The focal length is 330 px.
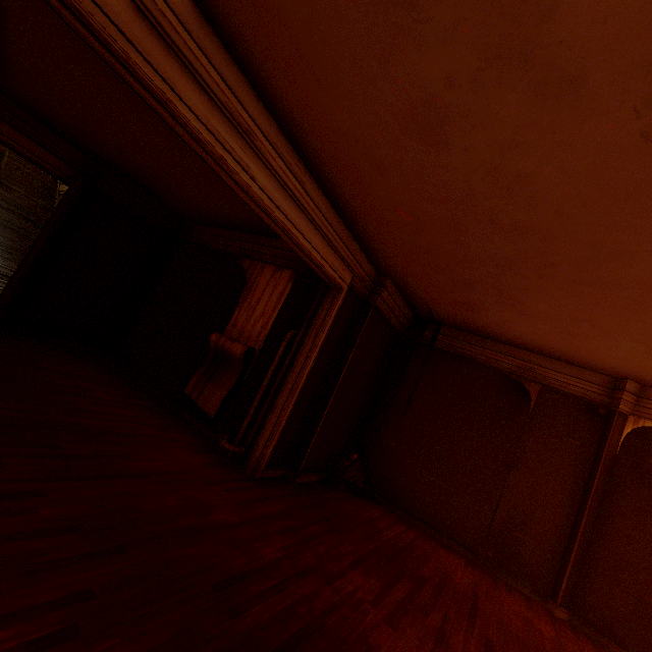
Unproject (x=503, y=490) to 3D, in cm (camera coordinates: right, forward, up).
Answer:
(315, 577, -291)

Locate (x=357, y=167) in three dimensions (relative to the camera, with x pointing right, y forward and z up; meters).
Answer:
(0.32, 3.39, 1.65)

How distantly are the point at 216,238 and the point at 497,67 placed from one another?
6552 mm

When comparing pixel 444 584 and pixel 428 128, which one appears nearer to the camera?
pixel 428 128

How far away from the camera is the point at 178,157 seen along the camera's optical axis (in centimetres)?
502

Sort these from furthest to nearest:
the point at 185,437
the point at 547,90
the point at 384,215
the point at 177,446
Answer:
the point at 185,437 > the point at 177,446 > the point at 384,215 > the point at 547,90

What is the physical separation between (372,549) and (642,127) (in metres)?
4.87

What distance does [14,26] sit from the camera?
3711mm

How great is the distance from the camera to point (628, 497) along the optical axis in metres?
5.03

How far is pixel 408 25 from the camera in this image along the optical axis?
1.95 m

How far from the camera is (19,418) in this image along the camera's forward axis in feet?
11.4

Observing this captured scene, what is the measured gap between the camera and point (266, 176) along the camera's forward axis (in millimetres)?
3428

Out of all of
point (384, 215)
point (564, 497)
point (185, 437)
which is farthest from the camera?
point (564, 497)

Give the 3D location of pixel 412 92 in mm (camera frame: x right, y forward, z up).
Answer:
(617, 2338, 1677)

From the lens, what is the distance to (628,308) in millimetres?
3605

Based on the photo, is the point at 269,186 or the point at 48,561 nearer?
the point at 48,561

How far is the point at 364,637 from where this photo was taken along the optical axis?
8.66 feet

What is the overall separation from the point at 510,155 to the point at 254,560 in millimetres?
4006

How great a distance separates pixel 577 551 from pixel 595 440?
176 cm

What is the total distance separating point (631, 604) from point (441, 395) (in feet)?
12.4

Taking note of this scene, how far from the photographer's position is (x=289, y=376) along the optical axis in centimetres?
506

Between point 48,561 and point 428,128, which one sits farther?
point 428,128

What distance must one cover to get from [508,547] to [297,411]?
4255 mm
